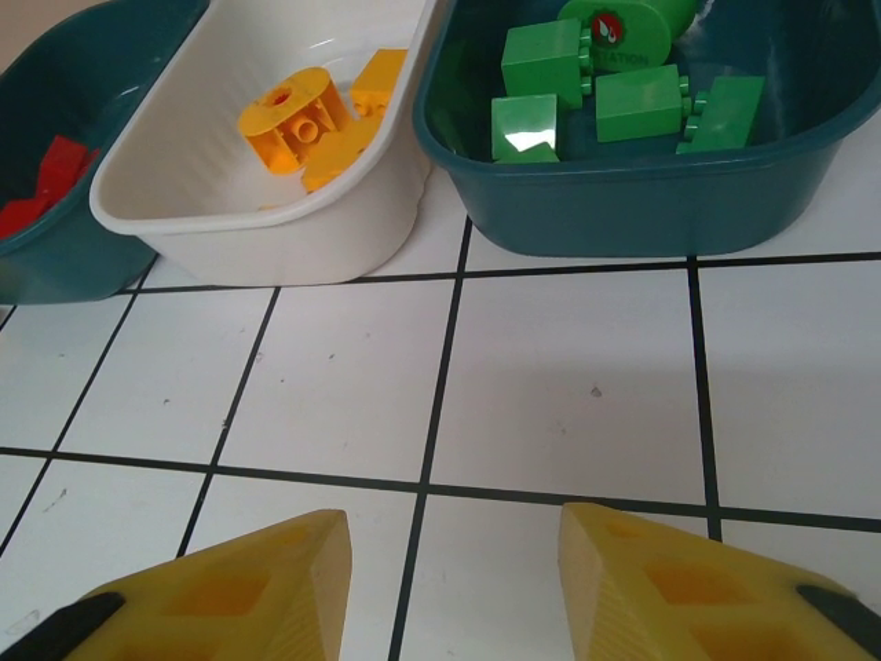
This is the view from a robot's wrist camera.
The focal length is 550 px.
Prompt: How broad is the white tile located at (570, 398)? (in m) Tell me briefly.
Response: About 0.09 m, judging by the image.

Prompt: Give me the direct distance from the white tile located at (570, 398) to the green lego located at (647, 102). (in m) Tell me briefly.
Response: approx 0.15 m

Prompt: Kindly provide the distance between the teal container located at (84, 76) and the white container located at (182, 185). (in m) Tell me briefly.
Response: My estimate is 0.21 m.

